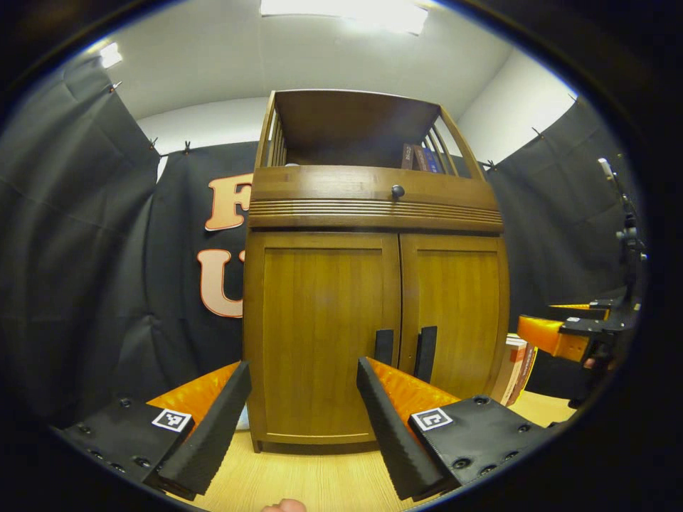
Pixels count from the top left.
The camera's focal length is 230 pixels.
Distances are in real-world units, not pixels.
d(pixel (199, 329), pixel (246, 206)): 67.3cm.
d(pixel (205, 142), pixel (293, 336)): 135.3cm.
d(pixel (160, 235), pixel (408, 254)): 106.7cm.
deeper of pixel (205, 142) and pixel (160, 235): Pixel (205, 142).
pixel (199, 329) range from camera: 82.7cm.
pixel (293, 336) observed depth: 38.1cm.
front-most of pixel (246, 206), pixel (408, 254): Pixel (408, 254).
